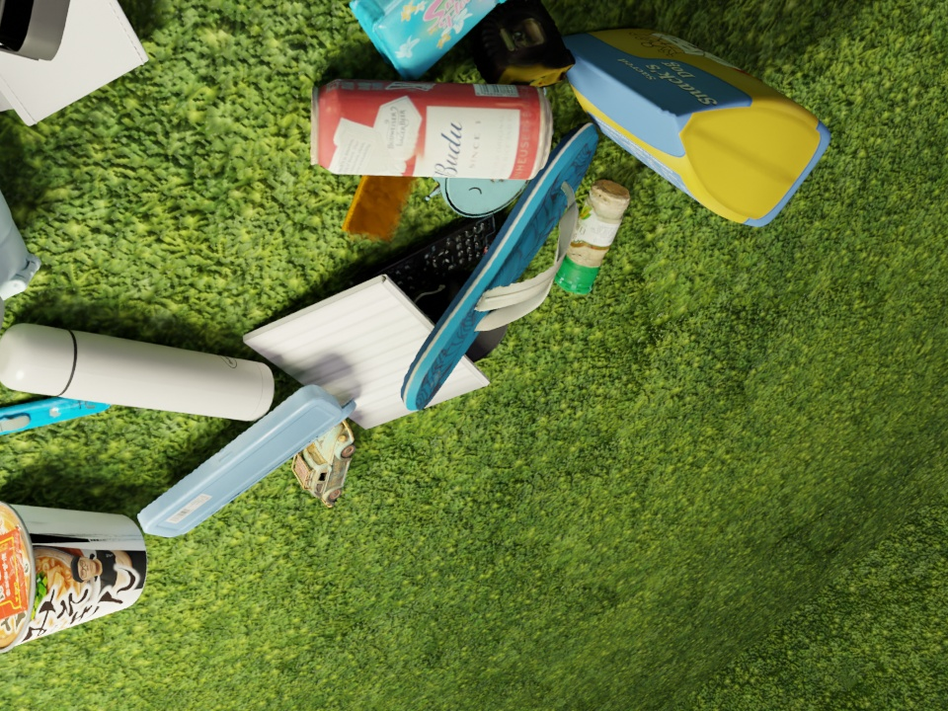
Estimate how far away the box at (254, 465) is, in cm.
83.8
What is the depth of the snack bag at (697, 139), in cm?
72.6
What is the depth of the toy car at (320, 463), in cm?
91.3
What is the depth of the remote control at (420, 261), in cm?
81.2
